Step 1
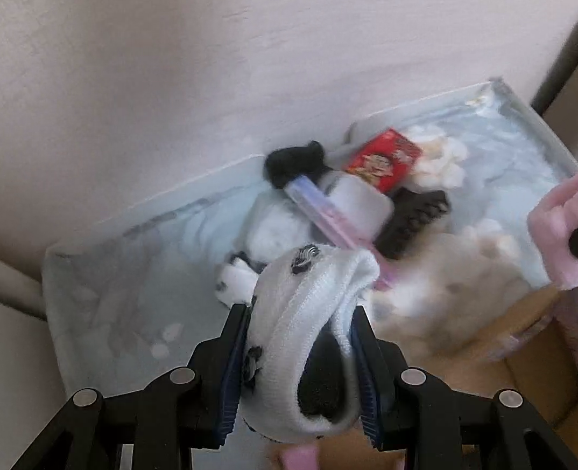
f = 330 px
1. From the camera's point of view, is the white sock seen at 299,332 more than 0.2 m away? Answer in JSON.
{"estimate": false}
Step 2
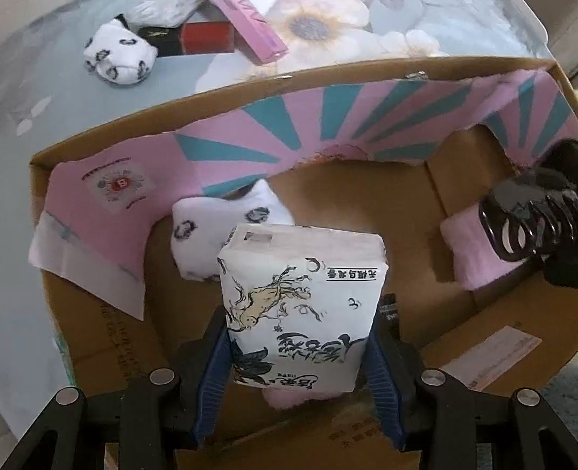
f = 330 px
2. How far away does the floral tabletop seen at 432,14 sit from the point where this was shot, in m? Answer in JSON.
{"estimate_m": 0.280}
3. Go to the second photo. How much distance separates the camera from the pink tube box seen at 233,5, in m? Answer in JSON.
{"estimate_m": 0.225}
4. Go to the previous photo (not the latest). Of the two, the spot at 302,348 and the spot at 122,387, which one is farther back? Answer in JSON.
{"estimate": "spot at 122,387"}
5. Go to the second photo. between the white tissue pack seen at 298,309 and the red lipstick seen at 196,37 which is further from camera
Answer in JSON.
{"estimate": "red lipstick"}
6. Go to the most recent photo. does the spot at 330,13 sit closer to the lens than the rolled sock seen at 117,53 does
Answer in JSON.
{"estimate": false}
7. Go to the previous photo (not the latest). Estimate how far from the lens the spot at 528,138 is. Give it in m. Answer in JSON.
{"estimate_m": 0.367}
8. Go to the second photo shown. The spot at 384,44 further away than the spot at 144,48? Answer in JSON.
{"estimate": true}
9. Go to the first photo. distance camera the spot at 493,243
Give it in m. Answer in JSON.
{"estimate_m": 0.320}
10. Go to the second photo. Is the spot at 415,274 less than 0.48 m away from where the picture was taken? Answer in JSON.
{"estimate": true}
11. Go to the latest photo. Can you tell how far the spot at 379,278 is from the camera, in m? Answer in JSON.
{"estimate_m": 0.093}
